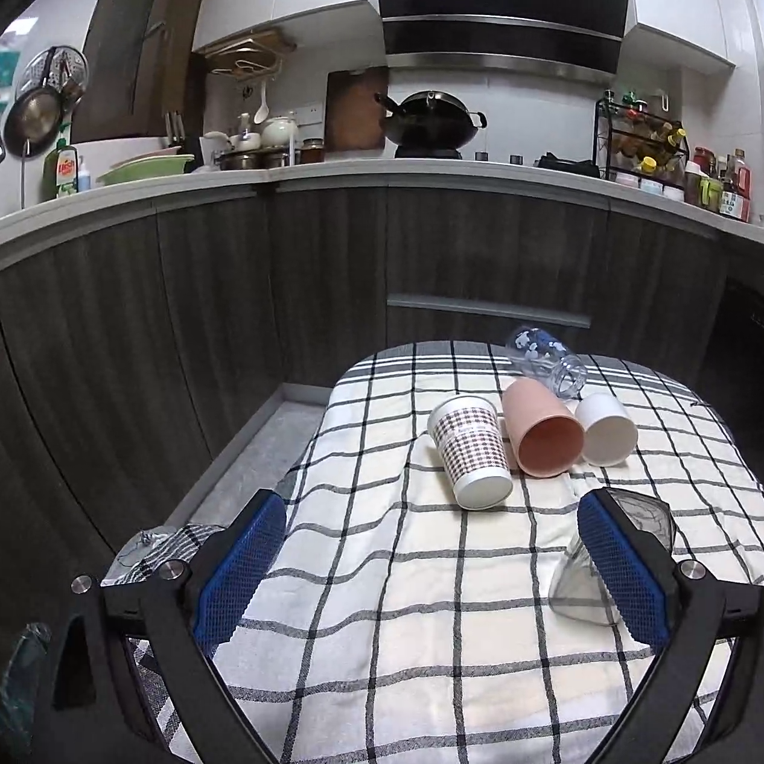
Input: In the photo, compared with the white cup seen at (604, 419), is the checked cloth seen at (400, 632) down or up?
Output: Down.
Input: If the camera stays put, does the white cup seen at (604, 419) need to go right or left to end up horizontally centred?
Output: Left.
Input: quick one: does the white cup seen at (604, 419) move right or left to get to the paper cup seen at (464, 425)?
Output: Left.
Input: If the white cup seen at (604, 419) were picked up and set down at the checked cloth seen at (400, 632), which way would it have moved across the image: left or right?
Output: Left.
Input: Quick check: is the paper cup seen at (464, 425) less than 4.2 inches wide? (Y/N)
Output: Y.
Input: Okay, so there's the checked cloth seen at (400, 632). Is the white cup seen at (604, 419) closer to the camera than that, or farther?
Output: Farther.
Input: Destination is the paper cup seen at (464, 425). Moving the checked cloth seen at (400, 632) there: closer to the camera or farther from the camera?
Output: Farther.
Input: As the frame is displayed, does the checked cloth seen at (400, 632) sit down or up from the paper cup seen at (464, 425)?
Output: Down.
